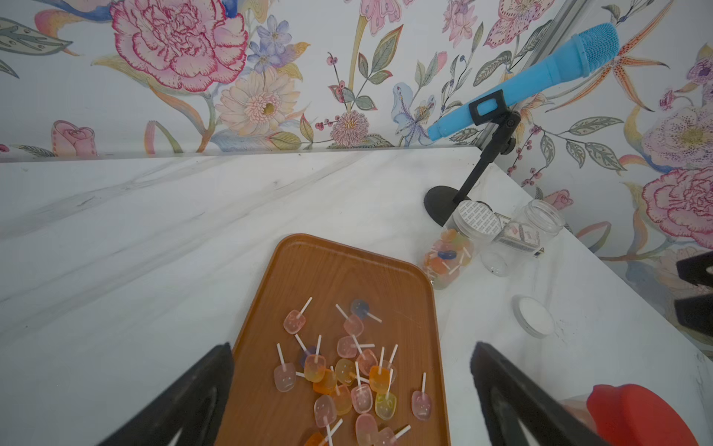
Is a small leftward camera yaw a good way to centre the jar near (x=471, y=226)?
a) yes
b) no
b
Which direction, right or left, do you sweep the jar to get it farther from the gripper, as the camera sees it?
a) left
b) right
b
